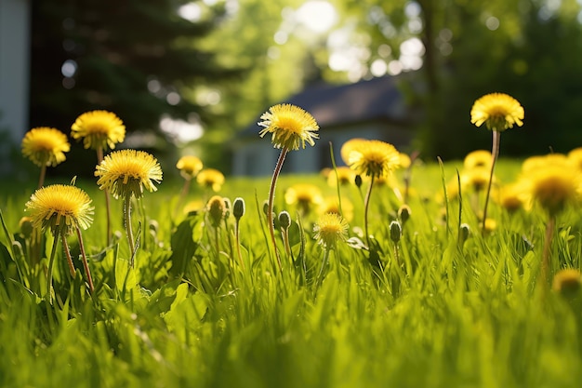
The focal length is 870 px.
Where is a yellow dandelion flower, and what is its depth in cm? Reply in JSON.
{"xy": [60, 208], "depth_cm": 49.6}
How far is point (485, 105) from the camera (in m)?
0.580
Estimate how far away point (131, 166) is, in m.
0.517
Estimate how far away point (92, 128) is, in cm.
58.7
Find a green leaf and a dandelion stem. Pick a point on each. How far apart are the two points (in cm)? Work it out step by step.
Green leaf: at (185, 244), depth ≈ 60.3 cm
Dandelion stem: at (271, 203), depth ≈ 52.4 cm
Offset across the image ≈ 6.8 cm
Depth offset = 60.3 − 52.4 = 7.9 cm
Total distance = √(offset across the image² + depth offset²) = √(6.8² + 7.9²) = 10.4 cm
